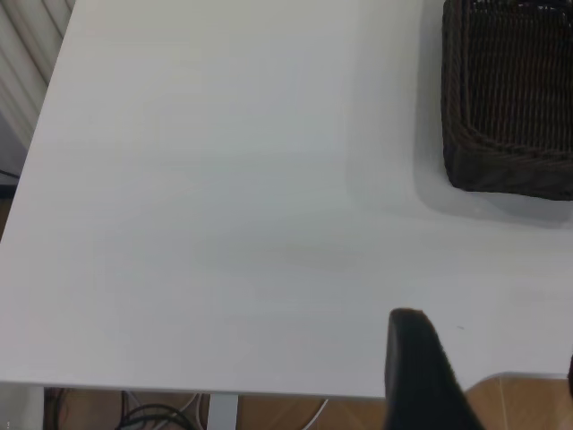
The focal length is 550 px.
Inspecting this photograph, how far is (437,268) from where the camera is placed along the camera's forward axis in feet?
1.635

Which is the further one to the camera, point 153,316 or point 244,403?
point 244,403

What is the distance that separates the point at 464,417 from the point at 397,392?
11 millimetres

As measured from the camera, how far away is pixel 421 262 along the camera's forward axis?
0.501 m

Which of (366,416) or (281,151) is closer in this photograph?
(281,151)

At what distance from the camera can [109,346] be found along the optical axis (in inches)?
18.42

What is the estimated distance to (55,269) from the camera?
502 mm

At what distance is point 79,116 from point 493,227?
431mm

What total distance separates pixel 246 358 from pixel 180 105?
11.04 inches

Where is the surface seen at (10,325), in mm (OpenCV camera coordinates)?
(-244, 90, 478)

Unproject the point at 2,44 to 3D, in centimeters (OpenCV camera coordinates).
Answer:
(-37.5, -23.0, 71.5)

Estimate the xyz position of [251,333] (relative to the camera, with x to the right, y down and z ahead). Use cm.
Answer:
(-3.6, 9.7, 47.1)

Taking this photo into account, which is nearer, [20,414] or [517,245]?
[517,245]

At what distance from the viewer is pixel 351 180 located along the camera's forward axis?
542 mm

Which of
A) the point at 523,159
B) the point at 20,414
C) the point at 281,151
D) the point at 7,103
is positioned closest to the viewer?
the point at 523,159

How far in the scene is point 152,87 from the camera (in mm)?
595

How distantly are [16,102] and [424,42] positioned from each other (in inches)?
21.69

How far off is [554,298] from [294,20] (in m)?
0.407

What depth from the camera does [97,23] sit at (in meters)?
0.637

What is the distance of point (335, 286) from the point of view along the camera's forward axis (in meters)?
0.491

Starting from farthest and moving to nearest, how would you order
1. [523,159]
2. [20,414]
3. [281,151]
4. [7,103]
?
[20,414], [7,103], [281,151], [523,159]

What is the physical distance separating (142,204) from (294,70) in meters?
0.222

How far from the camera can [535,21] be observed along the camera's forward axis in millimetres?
618
